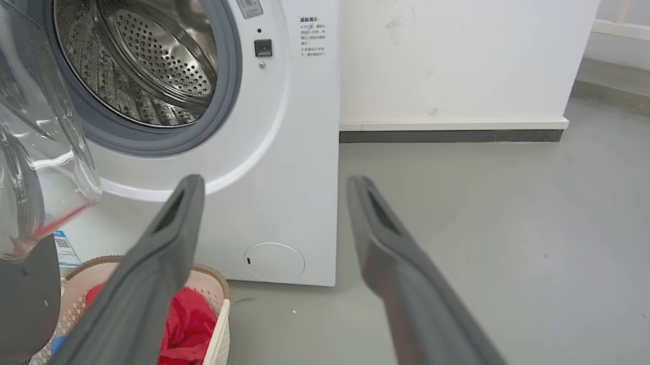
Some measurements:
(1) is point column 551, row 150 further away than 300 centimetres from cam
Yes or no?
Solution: no
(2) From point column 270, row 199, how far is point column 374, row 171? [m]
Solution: They're about 0.550 metres apart.
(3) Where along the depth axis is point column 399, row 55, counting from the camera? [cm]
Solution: It's roughly 102.2 centimetres from the lens.
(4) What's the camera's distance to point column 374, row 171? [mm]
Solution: I'd say 1072 millimetres.
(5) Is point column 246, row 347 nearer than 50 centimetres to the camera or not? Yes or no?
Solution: no
